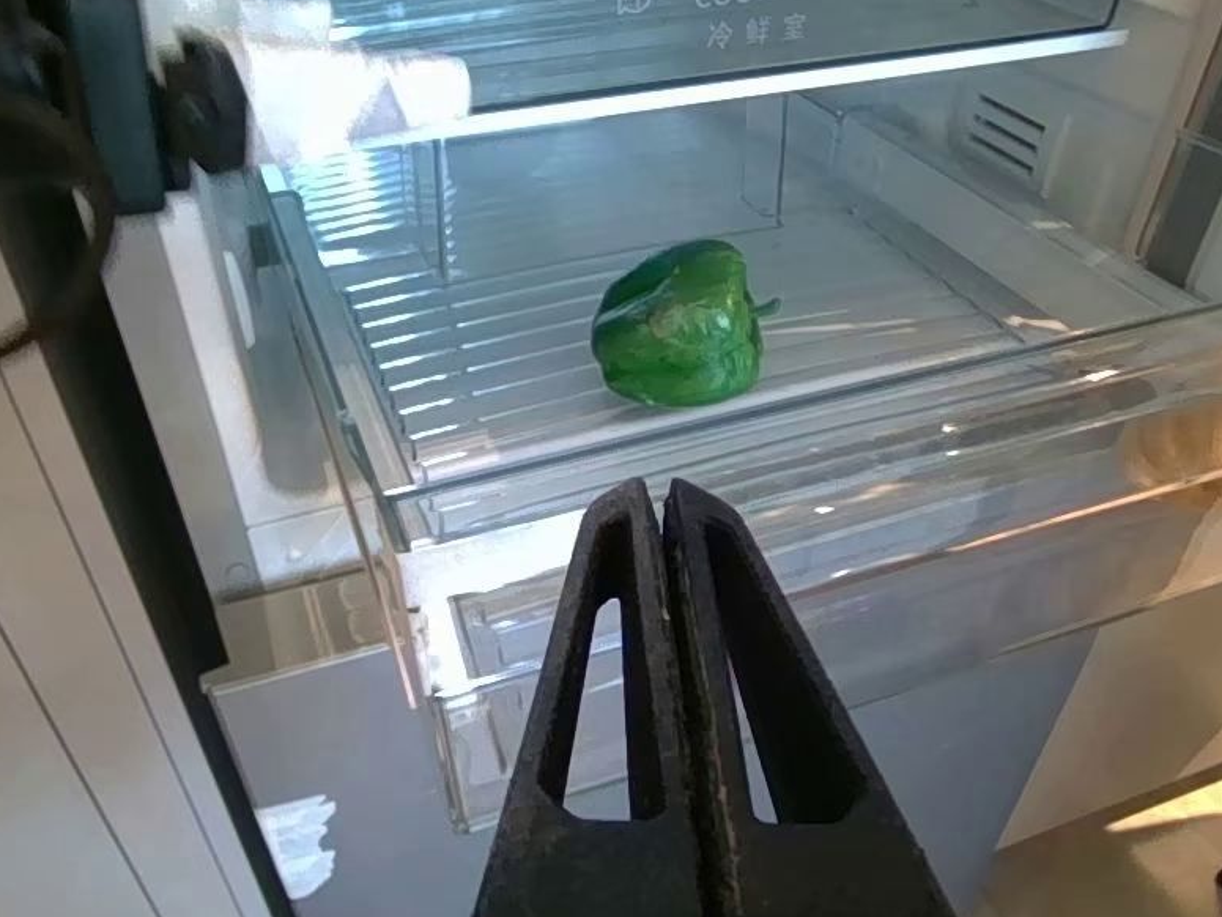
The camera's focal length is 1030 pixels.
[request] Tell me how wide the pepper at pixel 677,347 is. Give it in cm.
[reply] 8.3
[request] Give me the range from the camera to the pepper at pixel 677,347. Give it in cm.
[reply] 50.9
